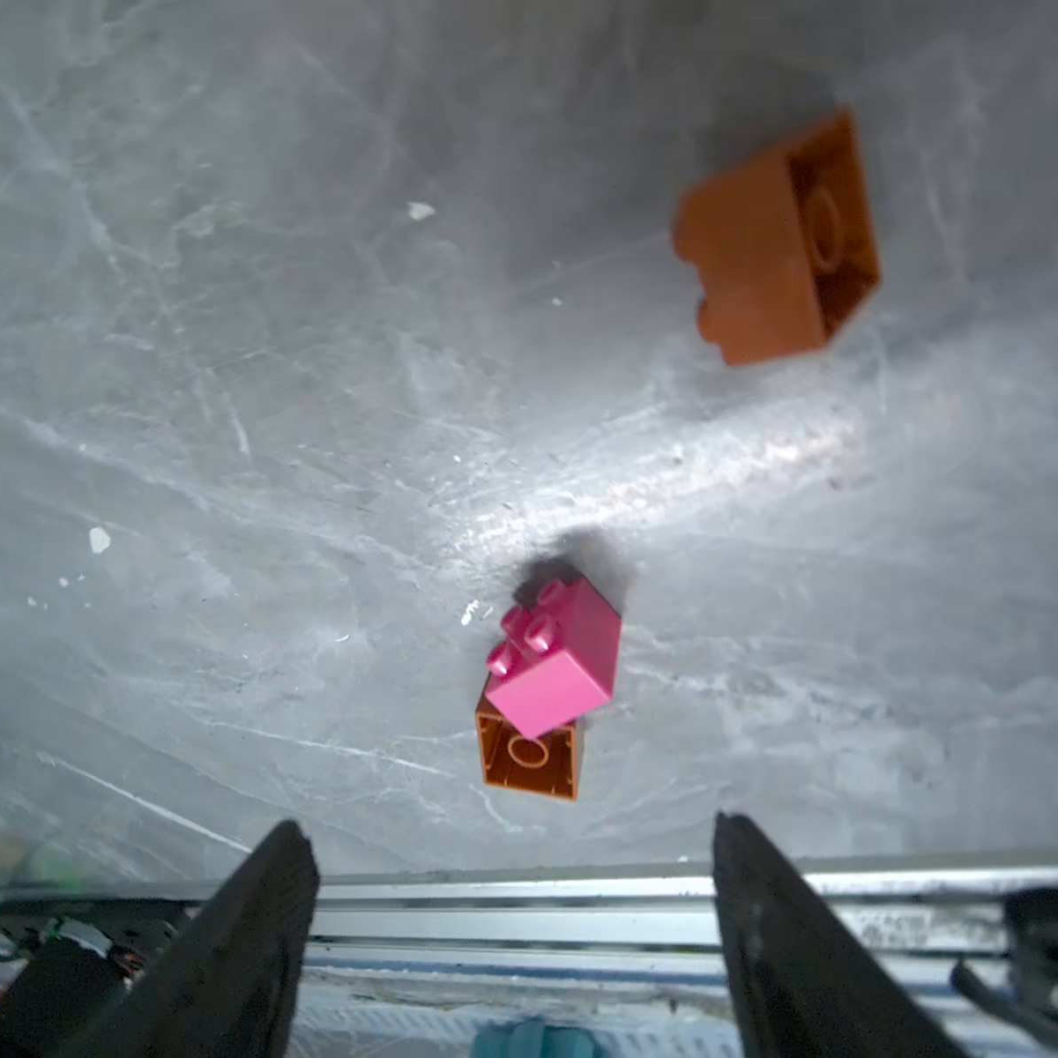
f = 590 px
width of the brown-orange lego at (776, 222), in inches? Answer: 1.5 in.
